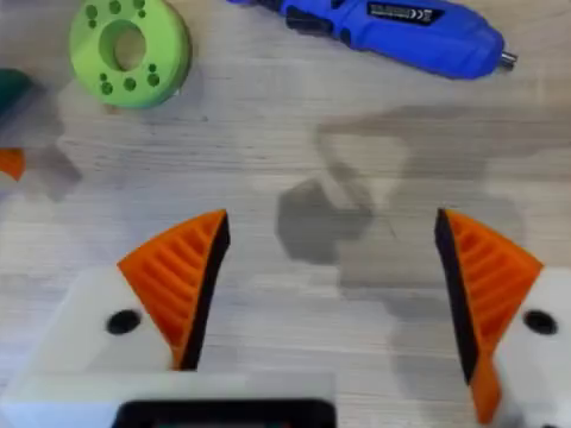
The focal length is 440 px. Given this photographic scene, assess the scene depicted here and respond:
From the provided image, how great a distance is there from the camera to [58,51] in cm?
37.0

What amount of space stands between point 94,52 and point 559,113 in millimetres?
354

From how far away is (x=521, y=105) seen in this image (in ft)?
1.021

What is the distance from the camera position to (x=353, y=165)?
1.113ft

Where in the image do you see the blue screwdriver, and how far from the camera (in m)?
[387, 27], 0.285 m

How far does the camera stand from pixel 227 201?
1.185ft

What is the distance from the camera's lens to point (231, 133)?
0.353 metres

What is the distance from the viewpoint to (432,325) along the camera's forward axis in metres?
0.344

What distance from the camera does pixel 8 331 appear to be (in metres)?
0.413

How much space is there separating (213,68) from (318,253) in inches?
6.68

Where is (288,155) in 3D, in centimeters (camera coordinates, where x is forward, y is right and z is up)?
(34.8, 0.3, 4.7)

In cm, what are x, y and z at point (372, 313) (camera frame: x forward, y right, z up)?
(35.2, 7.2, -8.1)

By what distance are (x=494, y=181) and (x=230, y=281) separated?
0.227 meters

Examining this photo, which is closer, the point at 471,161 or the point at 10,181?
the point at 471,161

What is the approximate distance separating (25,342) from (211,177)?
22.8 centimetres

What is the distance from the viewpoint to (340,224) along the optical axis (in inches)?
13.67

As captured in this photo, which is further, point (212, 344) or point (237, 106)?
point (212, 344)

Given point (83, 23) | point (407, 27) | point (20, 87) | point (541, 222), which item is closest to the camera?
point (407, 27)
